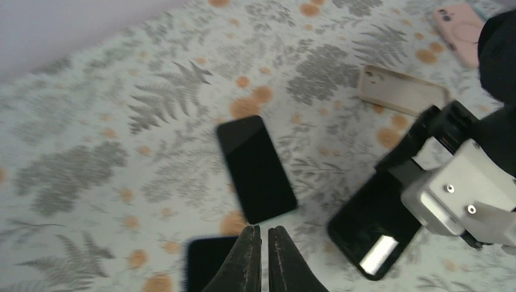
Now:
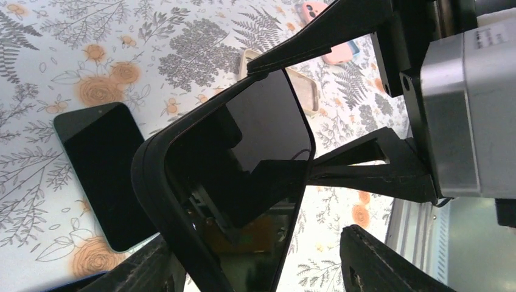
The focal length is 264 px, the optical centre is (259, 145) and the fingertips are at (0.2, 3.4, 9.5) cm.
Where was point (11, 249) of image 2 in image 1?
[188, 209]
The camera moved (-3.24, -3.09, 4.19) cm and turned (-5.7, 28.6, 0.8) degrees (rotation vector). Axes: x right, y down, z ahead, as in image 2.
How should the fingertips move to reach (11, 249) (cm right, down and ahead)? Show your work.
In image 1: (188, 209)
Lens distortion: small
Corrected for the turn = (188, 209) rotated by (5.7, -28.6, -0.8) degrees = (13, 200)
Shift in y = 200 - 249 = -49 px
Pixels from centre = 200 - 145 = 55 px
Depth = (focal length * move down - pixels from centre * move ahead) / shift = (264 * (-3.09) - 55 * 4.19) / (-49) = (-815.76 - 230.45) / (-49) = -1046.21 / (-49) = 21.4 cm
Right of the camera = (x - centre x) * depth / focal length = (11 - 259) * 21.4 / 264 = -20.1 cm
Down from the camera = (y - centre y) * depth / focal length = (249 - 145) * 21.4 / 264 = 8.4 cm
Offset = (right, down, depth) - fingertips = (-20.1, 8.4, 21.4) - (0.2, 3.4, 9.5) = (-20.3, 5.0, 11.9) cm
Would the fingertips close on that exact spot? no
